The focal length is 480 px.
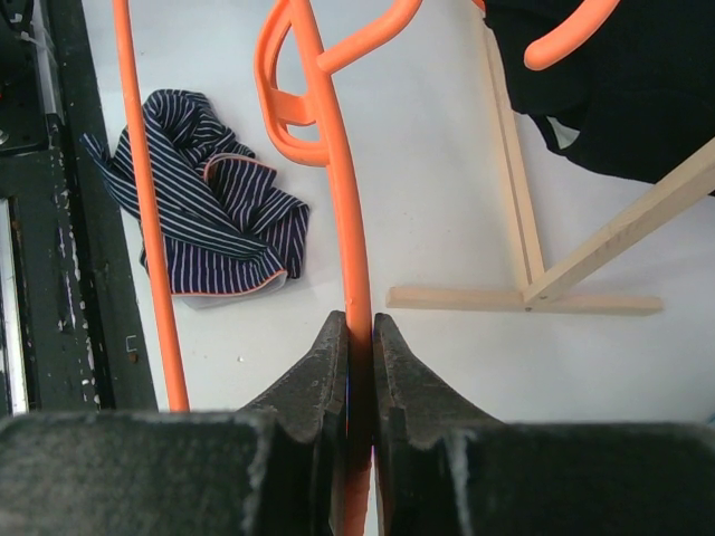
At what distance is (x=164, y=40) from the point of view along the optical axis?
1.743 feet

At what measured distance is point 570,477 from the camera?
0.032 metres

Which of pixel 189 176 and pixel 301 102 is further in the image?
pixel 189 176

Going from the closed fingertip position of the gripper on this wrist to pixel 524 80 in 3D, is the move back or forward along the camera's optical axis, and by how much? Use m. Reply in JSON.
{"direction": "forward", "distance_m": 0.127}

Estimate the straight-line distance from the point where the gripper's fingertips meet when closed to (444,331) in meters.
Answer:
0.305

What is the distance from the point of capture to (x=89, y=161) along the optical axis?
18.27 inches

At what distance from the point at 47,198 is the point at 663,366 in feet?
1.966

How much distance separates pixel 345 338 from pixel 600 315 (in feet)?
1.411

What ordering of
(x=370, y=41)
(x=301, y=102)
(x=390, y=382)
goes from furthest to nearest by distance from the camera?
1. (x=301, y=102)
2. (x=370, y=41)
3. (x=390, y=382)

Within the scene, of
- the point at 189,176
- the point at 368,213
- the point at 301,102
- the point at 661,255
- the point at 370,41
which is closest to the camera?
the point at 370,41

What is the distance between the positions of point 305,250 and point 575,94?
0.874ft

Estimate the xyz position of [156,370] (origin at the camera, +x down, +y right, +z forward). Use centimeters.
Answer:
(8.4, -16.4, 39.7)

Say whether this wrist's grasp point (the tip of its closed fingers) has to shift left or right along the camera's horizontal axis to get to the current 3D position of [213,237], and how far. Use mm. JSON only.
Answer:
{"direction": "left", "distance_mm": 121}

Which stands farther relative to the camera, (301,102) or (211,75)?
(211,75)

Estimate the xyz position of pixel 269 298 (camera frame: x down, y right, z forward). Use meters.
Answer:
(0.027, -0.078, 0.430)

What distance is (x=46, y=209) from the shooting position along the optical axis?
1.422 ft

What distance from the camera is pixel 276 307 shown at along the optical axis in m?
0.428

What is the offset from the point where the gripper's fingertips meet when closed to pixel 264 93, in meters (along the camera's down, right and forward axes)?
(-0.075, -0.033, 0.010)

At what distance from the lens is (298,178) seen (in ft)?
1.590

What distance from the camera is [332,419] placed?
0.074 m

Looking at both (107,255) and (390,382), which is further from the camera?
(107,255)

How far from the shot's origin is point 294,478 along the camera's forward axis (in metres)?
0.038

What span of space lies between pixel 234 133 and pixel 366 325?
1.323 feet

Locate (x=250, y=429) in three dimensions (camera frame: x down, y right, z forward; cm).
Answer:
(1.2, -0.8, 3.5)

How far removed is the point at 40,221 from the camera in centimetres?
42.8

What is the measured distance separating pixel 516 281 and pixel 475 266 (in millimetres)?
43

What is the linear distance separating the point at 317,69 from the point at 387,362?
0.095 metres
